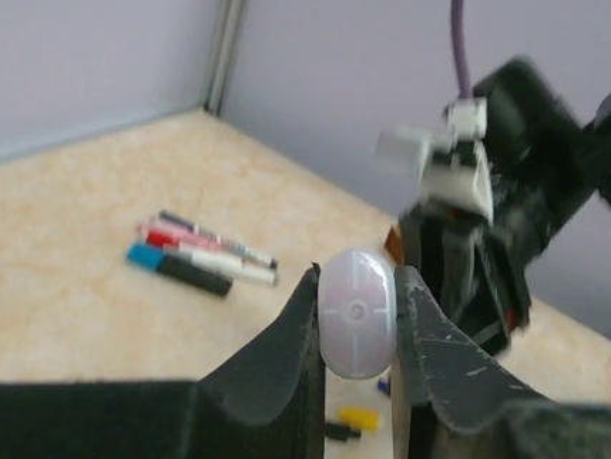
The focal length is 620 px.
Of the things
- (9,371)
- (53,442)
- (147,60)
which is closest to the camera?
(53,442)

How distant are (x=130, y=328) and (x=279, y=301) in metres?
0.150

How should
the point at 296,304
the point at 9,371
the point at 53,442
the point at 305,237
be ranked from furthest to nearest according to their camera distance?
the point at 305,237, the point at 9,371, the point at 296,304, the point at 53,442

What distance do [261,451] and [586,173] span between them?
0.388 m

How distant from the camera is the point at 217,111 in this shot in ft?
3.331

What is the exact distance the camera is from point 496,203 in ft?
1.326

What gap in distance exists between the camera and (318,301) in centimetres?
11.6

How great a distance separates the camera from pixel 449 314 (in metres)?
0.383

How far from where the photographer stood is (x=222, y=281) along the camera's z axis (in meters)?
0.621

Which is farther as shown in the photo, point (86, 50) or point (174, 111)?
point (174, 111)

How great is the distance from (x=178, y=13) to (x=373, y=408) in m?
0.595

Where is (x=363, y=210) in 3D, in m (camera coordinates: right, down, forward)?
(0.081, -0.027, 0.838)

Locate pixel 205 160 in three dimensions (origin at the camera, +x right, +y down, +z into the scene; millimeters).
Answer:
(-132, -93, 840)

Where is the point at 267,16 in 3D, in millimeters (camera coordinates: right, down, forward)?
(-56, -319, 916)

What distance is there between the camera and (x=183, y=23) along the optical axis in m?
0.869

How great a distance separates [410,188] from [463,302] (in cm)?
50.1

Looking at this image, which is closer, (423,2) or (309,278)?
(309,278)

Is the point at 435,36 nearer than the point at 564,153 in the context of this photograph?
No

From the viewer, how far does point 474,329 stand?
1.303 feet

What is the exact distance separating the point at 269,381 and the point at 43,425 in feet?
0.161

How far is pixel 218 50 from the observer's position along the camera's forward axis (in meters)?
0.961

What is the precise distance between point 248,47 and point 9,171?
1.334ft

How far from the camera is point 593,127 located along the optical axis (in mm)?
395
